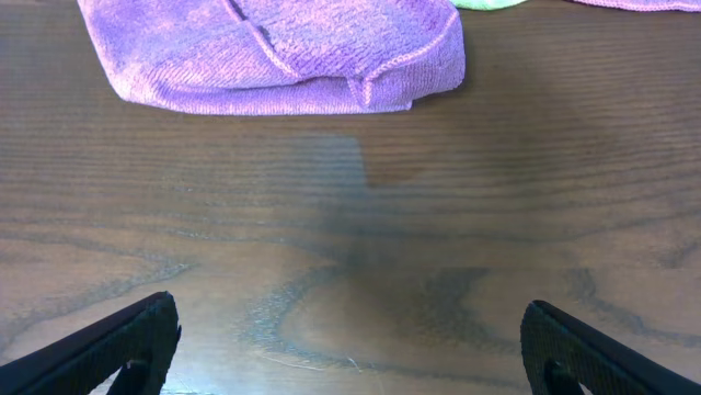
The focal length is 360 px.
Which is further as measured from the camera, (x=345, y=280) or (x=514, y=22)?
(x=514, y=22)

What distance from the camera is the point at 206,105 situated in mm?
209

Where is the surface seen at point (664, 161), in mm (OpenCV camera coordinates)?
(188, -20, 209)

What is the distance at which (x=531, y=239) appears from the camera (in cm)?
19.6

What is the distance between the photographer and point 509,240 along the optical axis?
195 millimetres

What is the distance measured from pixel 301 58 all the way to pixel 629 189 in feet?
0.66

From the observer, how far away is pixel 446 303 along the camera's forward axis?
18.6cm

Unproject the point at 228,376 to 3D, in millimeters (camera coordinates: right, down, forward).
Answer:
(-59, 90, 176)

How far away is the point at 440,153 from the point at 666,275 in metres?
0.14

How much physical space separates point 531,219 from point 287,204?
0.453 ft

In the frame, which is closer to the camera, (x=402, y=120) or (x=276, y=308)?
(x=276, y=308)

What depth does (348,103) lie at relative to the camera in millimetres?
212

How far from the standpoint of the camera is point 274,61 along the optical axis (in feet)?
0.63

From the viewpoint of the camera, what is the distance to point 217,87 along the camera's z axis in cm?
20.1

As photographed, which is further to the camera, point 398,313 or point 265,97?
point 265,97

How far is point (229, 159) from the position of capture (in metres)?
0.21

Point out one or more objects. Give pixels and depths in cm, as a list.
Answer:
- purple cloth [275,49]: 19.2 cm

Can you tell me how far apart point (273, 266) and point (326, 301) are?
0.04 metres
